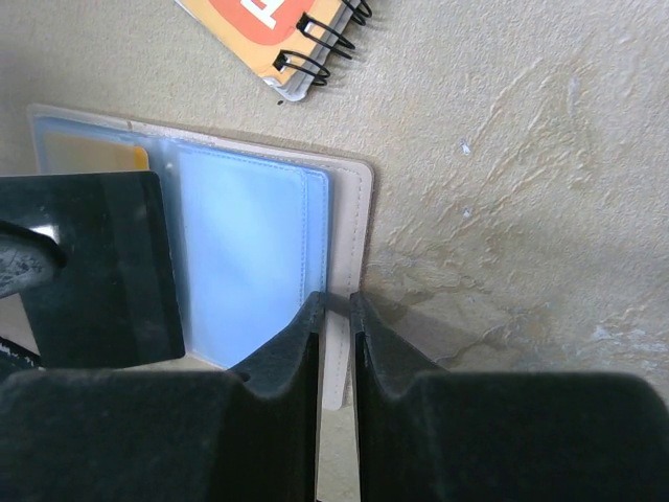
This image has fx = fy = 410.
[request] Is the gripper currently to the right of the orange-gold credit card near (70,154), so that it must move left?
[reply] yes
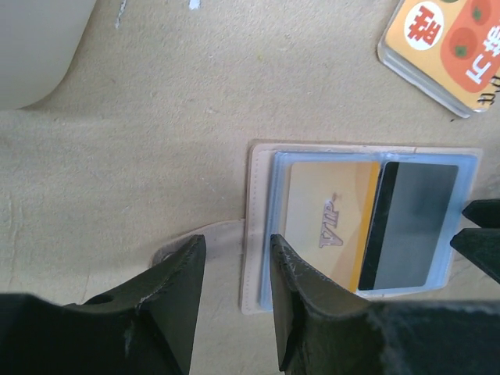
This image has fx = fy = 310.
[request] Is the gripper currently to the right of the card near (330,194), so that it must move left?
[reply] no
